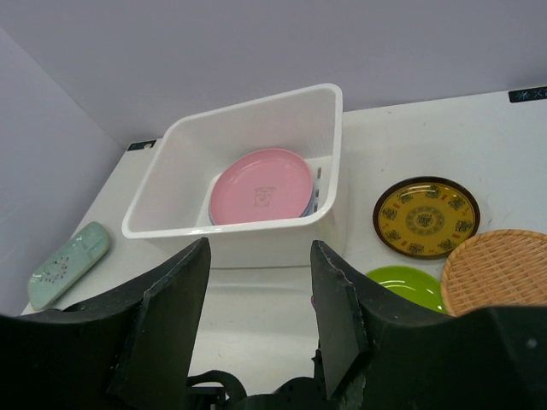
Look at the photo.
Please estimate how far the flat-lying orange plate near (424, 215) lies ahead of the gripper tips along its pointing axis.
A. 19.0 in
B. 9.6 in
B
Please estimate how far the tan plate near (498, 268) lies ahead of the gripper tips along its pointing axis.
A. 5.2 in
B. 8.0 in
A
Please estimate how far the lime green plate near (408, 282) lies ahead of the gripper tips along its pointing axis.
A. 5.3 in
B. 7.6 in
A
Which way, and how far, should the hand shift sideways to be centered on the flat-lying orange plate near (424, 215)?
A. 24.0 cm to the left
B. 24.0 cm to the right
B
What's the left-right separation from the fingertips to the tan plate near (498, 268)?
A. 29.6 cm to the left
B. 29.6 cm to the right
B
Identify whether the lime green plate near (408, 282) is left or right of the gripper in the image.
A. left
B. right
B
